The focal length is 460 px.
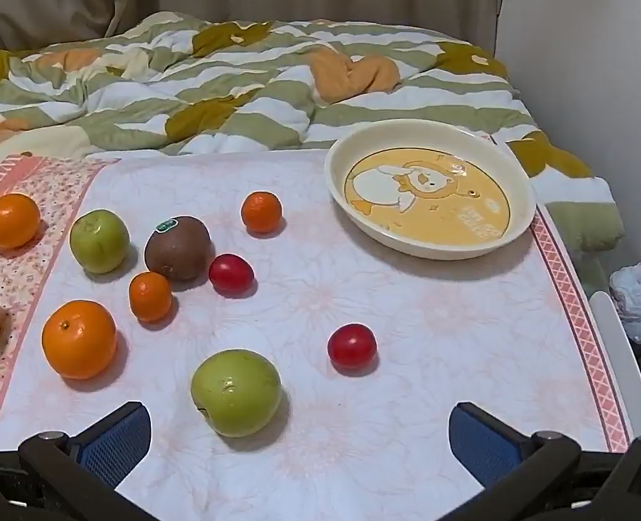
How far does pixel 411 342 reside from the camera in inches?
13.54

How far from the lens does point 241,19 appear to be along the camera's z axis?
1.450 metres

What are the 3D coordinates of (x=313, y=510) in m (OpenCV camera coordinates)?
(-0.003, 0.151, 0.256)

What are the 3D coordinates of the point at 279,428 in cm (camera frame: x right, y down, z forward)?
(-2.6, 11.0, 29.4)

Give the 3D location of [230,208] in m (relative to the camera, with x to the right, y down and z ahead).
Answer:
(-0.086, -0.051, 0.444)

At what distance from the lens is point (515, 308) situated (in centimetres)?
36.4

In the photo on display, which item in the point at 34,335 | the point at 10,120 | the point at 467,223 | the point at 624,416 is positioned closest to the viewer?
the point at 624,416

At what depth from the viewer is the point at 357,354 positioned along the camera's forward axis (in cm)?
31.4

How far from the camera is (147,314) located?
336 mm

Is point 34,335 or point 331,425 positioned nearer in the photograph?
point 331,425

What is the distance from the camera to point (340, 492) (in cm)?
26.5

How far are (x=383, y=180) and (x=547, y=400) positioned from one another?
264mm

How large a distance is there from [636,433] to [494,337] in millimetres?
137

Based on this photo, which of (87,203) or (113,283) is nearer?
(113,283)

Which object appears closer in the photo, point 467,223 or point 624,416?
point 624,416

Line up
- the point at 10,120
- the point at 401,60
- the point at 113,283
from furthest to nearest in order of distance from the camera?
the point at 401,60 > the point at 10,120 > the point at 113,283

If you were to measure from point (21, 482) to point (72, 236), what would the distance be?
333 mm

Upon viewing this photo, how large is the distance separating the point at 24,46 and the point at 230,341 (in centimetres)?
153.5

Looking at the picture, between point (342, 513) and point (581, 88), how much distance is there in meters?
1.090

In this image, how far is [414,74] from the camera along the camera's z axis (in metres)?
1.050

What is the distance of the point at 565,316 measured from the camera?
0.353 metres

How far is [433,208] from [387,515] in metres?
0.284

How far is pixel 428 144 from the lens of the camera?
504 millimetres
